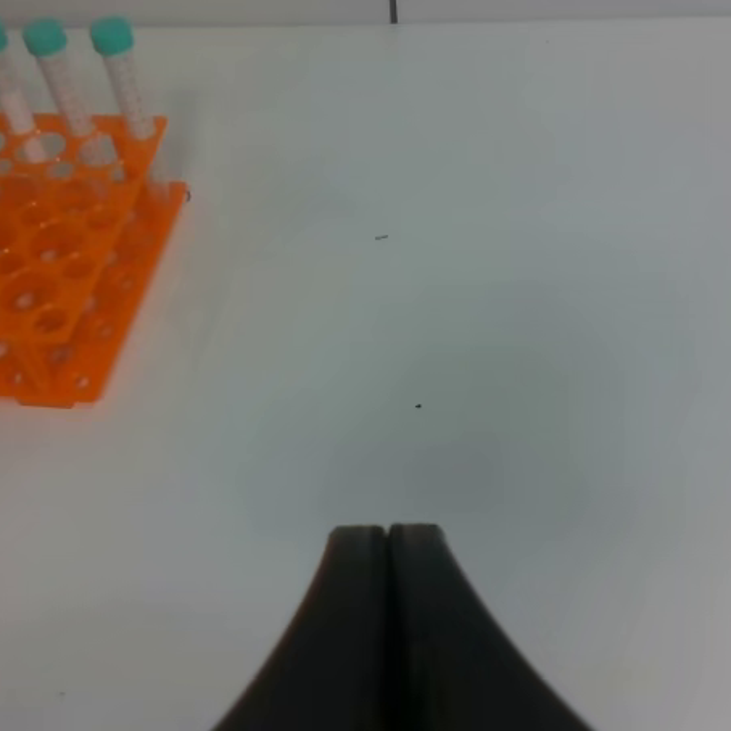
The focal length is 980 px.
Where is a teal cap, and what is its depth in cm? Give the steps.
Pixel: (111, 31)
Edges: (92, 40), (131, 31)
Span in the image = sqrt((131 - 92)**2 + (40 - 31)**2) = 40 px
Actual span ~ 2.0 cm
Distance = focal length * actual span / span in the image = 980 * 2.0 / 40 = 49.0 cm
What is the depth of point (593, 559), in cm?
41.6
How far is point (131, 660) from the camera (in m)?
0.40
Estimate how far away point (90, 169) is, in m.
0.53
